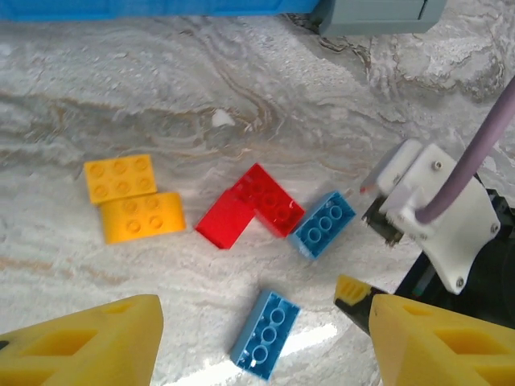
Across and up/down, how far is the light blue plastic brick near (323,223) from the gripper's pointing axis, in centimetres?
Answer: right by 6, down by 8
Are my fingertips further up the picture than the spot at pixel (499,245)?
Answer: no
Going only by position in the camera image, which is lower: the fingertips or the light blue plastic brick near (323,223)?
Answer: the fingertips
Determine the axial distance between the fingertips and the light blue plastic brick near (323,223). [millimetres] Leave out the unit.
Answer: 189
